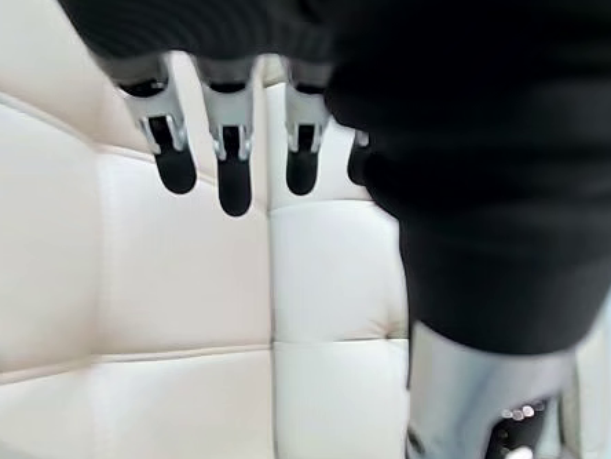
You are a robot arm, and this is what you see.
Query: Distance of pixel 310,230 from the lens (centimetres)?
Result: 61.8 centimetres
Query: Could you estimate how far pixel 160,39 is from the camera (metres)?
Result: 0.077 metres
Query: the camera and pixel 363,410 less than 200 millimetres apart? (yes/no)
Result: no
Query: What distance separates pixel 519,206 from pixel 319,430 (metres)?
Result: 0.572 metres
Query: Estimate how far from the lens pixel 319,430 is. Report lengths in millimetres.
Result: 555 millimetres
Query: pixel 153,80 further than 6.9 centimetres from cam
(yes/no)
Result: yes
